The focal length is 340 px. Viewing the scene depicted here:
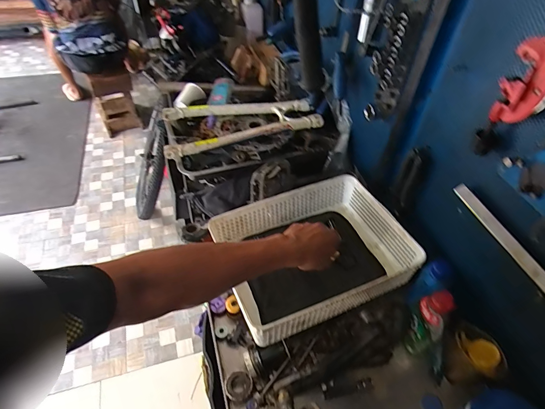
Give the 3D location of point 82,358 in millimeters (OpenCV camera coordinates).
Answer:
(-765, 619, 1371)

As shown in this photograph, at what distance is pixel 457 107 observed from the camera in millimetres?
531

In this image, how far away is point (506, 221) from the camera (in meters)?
0.47

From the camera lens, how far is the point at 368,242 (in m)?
0.70

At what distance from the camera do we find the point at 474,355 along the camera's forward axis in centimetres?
51.0

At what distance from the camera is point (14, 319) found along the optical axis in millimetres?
260

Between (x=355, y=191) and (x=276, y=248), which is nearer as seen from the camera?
(x=276, y=248)

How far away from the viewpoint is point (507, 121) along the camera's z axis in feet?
1.40

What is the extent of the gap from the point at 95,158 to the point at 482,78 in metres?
2.23

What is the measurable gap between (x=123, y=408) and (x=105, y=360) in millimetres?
205

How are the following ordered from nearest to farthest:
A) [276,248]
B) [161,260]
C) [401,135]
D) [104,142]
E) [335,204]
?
[161,260]
[276,248]
[401,135]
[335,204]
[104,142]

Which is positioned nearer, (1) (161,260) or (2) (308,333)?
(1) (161,260)

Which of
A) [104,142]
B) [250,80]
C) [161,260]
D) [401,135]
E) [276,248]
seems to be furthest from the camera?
[104,142]

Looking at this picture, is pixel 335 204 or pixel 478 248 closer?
pixel 478 248

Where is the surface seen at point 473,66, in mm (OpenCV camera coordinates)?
(287, -197, 486)

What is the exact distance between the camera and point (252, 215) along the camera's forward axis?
691mm

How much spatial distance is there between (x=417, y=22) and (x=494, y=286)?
0.44 m

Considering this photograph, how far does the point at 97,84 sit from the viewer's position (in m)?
2.14

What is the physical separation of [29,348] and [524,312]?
611mm

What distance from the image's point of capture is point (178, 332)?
59.11 inches

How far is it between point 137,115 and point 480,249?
7.392 ft

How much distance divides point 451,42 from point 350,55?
300 millimetres

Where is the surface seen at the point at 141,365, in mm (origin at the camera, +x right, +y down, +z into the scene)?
(-526, 650, 1371)
